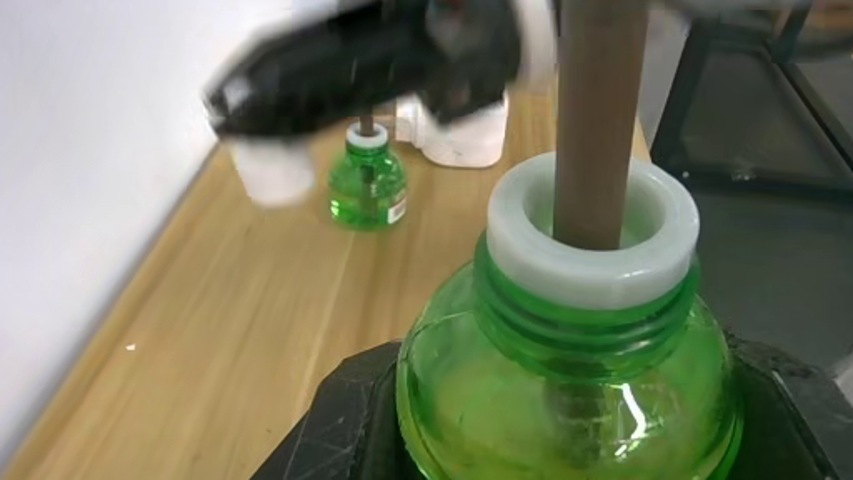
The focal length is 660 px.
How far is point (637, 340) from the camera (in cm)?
6.8
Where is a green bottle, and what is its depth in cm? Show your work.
Position in the image: (365, 182)
Edge pixels: (330, 175), (405, 175)
Size in pixels = 405 - 330 = 75 px
Actual size ~ 4.1 cm
Distance = focal length * actual size / size in pixels = 660 * 4.1 / 75 = 36.1 cm
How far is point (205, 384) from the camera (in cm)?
28.8
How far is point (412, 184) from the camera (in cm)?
42.4
